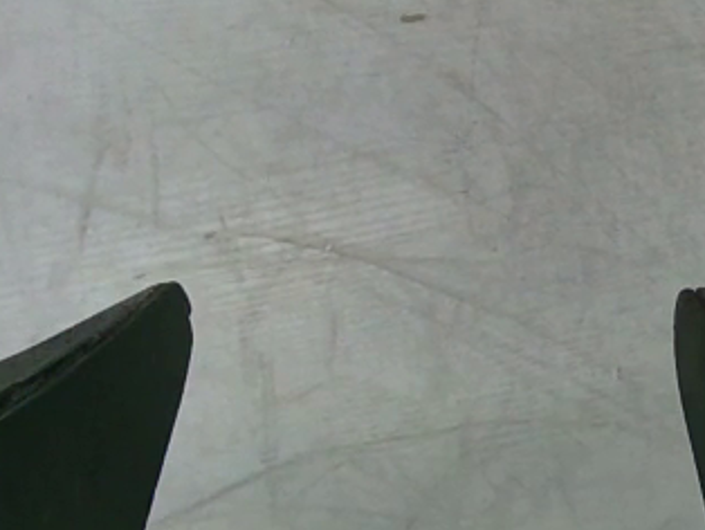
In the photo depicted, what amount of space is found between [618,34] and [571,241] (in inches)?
3.70

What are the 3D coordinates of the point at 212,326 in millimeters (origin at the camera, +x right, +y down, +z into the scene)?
(-53, 23, 353)

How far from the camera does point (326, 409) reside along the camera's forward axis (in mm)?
351

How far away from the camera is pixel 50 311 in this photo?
353mm

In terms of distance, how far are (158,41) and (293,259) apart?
104 millimetres

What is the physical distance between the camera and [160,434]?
5.64 inches

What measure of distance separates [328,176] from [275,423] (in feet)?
0.32

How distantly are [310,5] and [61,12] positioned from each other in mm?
99

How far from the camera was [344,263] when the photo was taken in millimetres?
356

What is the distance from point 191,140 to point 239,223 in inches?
1.52

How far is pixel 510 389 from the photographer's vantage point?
352 mm

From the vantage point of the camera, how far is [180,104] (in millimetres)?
361

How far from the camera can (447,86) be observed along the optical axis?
0.36m

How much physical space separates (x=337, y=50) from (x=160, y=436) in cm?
25.1

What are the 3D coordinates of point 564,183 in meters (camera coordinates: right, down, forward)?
(0.088, -0.034, 0.361)

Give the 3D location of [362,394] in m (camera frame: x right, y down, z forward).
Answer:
(0.005, 0.050, 0.351)

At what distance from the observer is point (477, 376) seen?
352 millimetres

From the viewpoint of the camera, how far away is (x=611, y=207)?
1.181 ft
